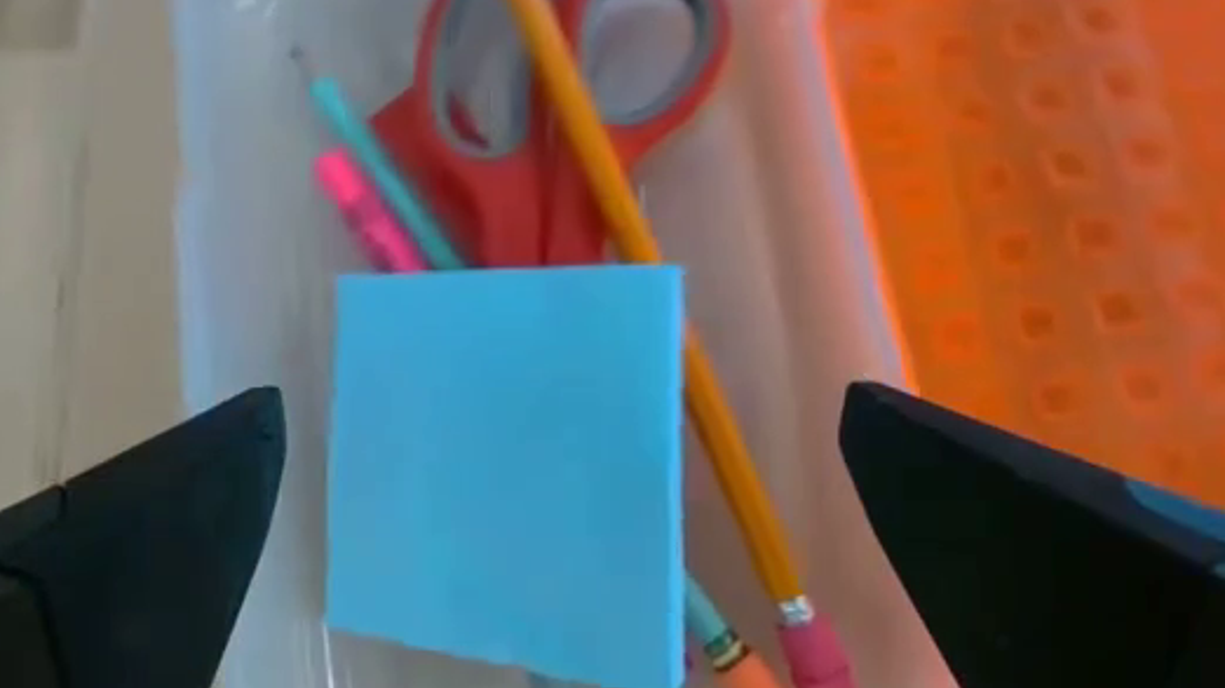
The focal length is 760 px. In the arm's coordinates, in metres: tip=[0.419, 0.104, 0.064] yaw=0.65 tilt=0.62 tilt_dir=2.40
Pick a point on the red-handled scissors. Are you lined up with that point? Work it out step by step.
Red-handled scissors: at (501, 186)
Spot straight below the gripper: (581, 430)
Gap right in the picture ≈ -0.018 m
Gap up in the picture ≈ 0.055 m
Picture right, in the arm's axes = (cos(yaw), sin(yaw)) = (cos(0.65), sin(0.65)) = (0.796, 0.605)
Picture up, in the arm's axes = (-sin(yaw), cos(yaw)) = (-0.605, 0.796)
Move = gap right × picture right + gap up × picture up = -0.018 × (0.796, 0.605) + 0.055 × (-0.605, 0.796) = (-0.048, 0.033) m
Target = tip + move = (0.419, 0.104) + (-0.048, 0.033) = (0.371, 0.137) m
Length of the move = √((-0.048)² + 0.033²) = 0.058 m
Lined up (within 0.02 m)? 0.058 ≥ 0.02, so no
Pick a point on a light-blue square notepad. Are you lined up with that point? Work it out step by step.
Light-blue square notepad: at (505, 402)
Spot straight below the gripper: (581, 430)
Gap right in the picture ≈ -0.015 m
Gap up in the picture ≈ 0.005 m
Picture right, in the arm's axes = (cos(yaw), sin(yaw)) = (cos(0.65), sin(0.65)) = (0.796, 0.605)
Picture up, in the arm's axes = (-sin(yaw), cos(yaw)) = (-0.605, 0.796)
Move = gap right × picture right + gap up × picture up = -0.015 × (0.796, 0.605) + 0.005 × (-0.605, 0.796) = (-0.015, -0.005) m
Target = tip + move = (0.419, 0.104) + (-0.015, -0.005) = (0.404, 0.099) m
Length of the move = √((-0.015)² + (-0.005)²) = 0.016 m
Lined up (within 0.02 m)? 0.016 < 0.02, so yes
